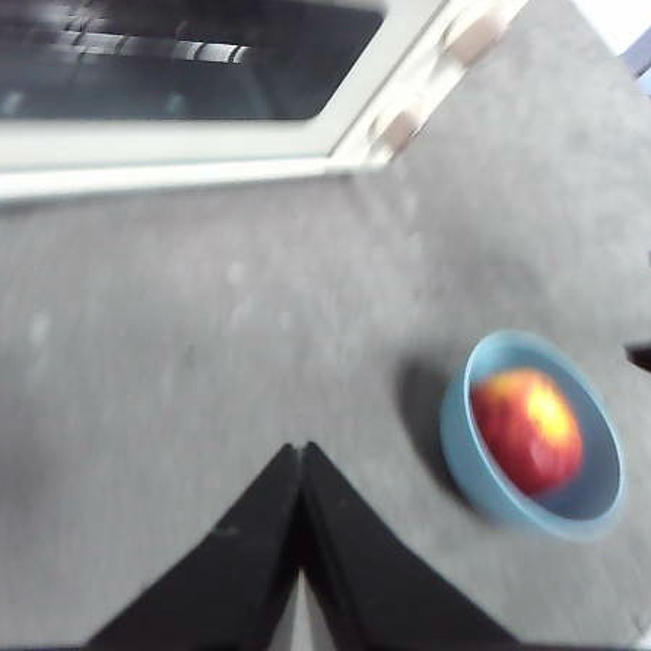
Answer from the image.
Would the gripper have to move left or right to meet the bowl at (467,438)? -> right
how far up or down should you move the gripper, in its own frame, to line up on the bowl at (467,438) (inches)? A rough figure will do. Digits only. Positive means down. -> 5
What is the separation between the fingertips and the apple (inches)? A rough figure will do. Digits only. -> 11
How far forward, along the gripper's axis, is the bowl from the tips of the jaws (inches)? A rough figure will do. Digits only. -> 9
